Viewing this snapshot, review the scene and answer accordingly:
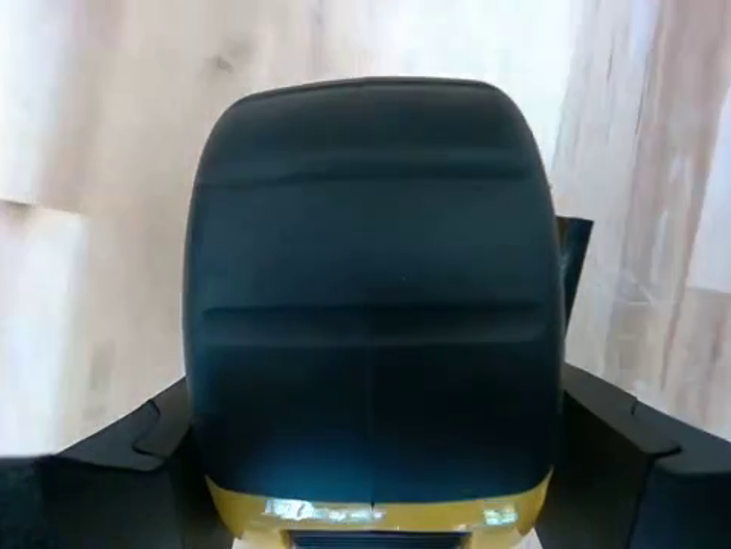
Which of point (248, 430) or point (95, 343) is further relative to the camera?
point (95, 343)

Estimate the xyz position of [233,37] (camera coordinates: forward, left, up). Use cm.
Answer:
(15.0, 4.0, 7.2)

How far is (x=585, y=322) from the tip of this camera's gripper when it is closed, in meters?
0.074

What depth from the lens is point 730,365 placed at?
151mm

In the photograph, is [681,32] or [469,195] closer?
[469,195]

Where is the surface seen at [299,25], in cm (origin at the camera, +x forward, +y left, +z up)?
(15.0, 2.0, 7.5)

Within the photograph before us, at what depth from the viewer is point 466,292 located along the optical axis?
6.5 centimetres

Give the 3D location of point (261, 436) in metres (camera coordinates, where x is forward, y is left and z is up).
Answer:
(0.065, 0.014, -0.021)

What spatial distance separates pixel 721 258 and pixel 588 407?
0.107 metres

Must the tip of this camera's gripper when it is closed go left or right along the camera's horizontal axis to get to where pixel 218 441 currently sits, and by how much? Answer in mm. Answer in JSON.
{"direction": "left", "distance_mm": 23}

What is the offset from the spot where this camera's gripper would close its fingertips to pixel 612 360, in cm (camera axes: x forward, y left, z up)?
(4.1, -6.9, -0.6)

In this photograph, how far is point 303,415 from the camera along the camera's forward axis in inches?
2.56

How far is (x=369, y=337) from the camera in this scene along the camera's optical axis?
6.5 cm

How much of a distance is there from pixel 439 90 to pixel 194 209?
38mm

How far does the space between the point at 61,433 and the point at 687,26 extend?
0.733 ft

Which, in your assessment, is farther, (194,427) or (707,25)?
(707,25)

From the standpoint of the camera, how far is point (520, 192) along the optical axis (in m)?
0.066

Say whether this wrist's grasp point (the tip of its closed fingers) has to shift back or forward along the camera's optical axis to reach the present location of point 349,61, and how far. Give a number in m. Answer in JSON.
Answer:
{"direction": "forward", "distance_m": 0.041}

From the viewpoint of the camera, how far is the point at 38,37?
5.85 inches

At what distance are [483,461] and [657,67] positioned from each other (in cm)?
13.8

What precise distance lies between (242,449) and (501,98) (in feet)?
0.196

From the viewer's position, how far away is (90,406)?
148 mm

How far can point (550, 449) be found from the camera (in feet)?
0.225

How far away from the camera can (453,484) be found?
6.8 centimetres

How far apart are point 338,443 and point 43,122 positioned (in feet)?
0.474
